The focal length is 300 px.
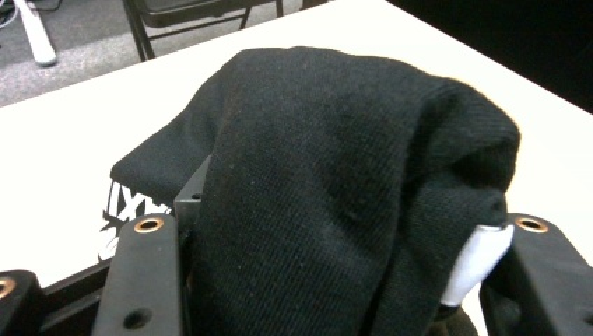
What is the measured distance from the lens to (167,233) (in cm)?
7.0

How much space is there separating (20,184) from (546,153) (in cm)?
41.8

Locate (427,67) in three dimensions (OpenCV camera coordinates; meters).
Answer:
(0.143, -0.110, 0.330)

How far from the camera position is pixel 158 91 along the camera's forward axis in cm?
28.0

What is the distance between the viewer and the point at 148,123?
0.26 metres

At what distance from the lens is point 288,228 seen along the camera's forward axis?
2.41 inches

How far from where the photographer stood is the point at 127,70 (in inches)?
11.65

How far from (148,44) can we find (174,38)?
591 mm

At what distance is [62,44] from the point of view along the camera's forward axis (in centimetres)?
136.0

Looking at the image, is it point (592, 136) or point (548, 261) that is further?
point (592, 136)

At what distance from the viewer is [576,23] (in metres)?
0.62

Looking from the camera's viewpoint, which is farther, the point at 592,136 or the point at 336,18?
the point at 336,18

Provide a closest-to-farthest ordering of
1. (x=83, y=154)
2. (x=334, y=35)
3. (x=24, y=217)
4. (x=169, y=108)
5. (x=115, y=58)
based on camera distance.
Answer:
(x=24, y=217) < (x=83, y=154) < (x=169, y=108) < (x=334, y=35) < (x=115, y=58)

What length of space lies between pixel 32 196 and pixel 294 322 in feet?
0.77

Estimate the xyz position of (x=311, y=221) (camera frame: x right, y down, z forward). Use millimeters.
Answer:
(3, 11, 61)

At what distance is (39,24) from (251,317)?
1891mm

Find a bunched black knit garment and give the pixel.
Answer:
(336, 174)

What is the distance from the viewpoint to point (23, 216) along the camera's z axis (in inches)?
7.82
